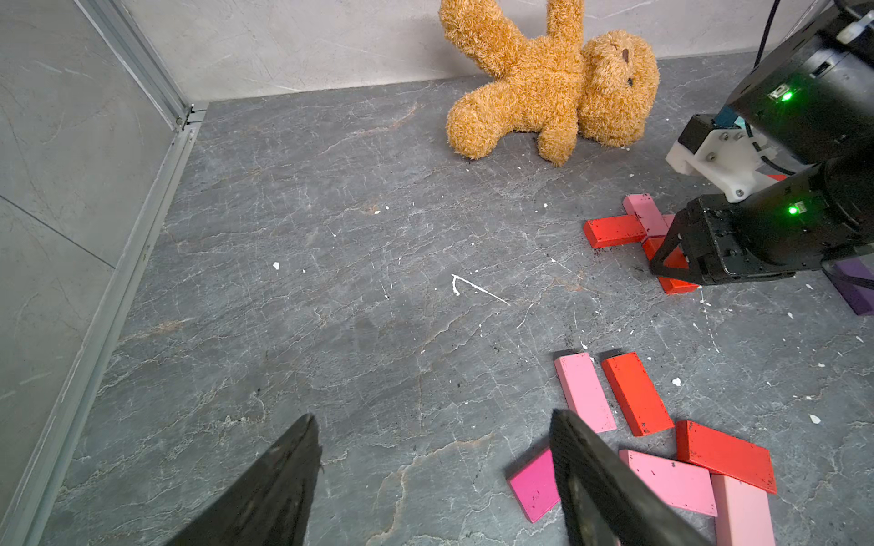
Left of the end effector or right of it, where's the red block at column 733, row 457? right
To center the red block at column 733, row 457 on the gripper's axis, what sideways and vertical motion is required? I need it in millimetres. right by 236mm and down by 151mm
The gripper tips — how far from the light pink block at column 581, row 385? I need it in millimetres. 219mm
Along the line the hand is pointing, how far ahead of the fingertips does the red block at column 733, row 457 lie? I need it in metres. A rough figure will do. 0.09m
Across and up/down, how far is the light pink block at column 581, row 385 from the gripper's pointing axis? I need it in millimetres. right by 127mm and down by 123mm
